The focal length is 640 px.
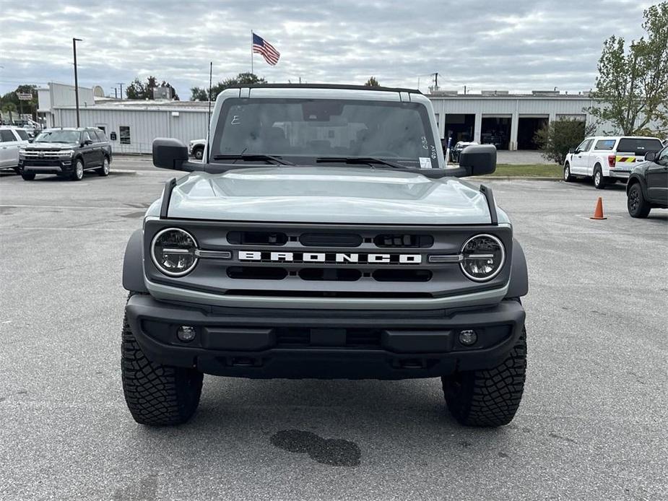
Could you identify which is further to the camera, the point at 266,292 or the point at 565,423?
the point at 565,423

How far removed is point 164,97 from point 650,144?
6245 cm

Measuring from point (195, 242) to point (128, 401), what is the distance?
42.5 inches

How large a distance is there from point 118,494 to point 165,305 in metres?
0.87

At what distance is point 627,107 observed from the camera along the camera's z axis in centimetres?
3067

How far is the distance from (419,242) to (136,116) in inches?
1870

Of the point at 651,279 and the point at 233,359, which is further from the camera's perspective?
the point at 651,279

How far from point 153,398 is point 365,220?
1.50 metres

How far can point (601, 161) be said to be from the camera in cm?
2167

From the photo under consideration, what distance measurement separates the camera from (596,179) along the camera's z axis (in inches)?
873

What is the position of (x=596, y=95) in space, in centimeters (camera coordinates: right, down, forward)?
(1290, -760, 3164)

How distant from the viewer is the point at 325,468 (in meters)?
3.17

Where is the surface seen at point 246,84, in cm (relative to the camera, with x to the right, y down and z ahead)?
(-68, -130, 504)

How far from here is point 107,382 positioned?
4250mm

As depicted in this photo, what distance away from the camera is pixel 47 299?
20.9ft

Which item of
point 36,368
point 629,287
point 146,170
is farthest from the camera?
point 146,170

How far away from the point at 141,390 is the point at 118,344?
1.79 m

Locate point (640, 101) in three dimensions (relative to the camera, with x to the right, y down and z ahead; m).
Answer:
(14.49, -7.05, 30.50)

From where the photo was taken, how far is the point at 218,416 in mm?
3770

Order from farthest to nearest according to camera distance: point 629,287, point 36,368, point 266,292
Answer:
point 629,287
point 36,368
point 266,292

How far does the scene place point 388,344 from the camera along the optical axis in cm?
286

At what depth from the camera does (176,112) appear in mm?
46094

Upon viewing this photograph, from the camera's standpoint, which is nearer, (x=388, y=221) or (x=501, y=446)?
(x=388, y=221)
